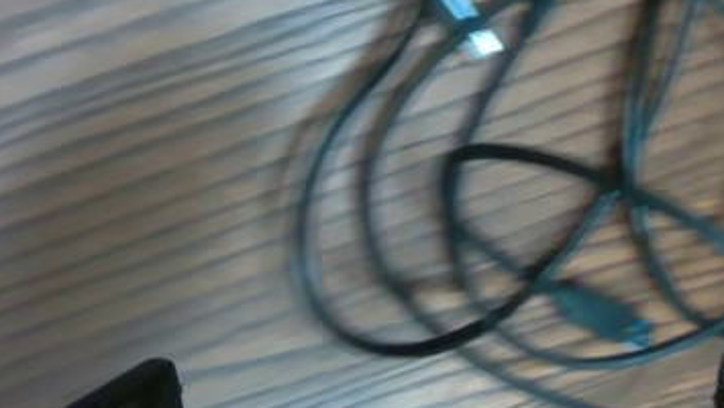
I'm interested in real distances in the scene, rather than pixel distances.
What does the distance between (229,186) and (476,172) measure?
7.7cm

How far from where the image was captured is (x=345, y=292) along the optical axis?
0.696 ft

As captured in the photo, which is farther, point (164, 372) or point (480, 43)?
point (480, 43)

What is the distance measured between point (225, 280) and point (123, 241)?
3.0 centimetres

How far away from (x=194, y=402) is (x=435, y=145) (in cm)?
10.6

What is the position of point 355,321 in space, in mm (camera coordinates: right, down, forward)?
(-1, 37, 214)

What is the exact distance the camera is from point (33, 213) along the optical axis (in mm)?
193

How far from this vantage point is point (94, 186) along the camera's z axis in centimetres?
19.4

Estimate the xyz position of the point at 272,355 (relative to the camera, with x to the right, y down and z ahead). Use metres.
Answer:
(-0.026, 0.046, 0.211)

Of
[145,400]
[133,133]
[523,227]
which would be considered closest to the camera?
[145,400]

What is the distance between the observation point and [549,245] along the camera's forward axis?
22.3 centimetres

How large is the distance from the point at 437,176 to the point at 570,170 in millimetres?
48

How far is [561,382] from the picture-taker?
0.761 feet

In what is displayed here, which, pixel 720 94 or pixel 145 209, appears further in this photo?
pixel 720 94

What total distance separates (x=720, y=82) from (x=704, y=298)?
8.2 centimetres

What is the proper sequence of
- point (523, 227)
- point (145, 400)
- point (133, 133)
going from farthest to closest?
point (523, 227)
point (133, 133)
point (145, 400)

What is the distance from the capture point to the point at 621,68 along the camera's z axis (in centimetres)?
21.8

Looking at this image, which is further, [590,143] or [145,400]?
[590,143]

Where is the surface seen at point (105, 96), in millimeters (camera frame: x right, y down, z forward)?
(-69, -30, 191)

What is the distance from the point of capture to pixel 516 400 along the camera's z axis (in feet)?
0.754

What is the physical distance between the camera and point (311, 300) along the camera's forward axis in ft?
0.691

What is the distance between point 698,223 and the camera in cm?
23.3
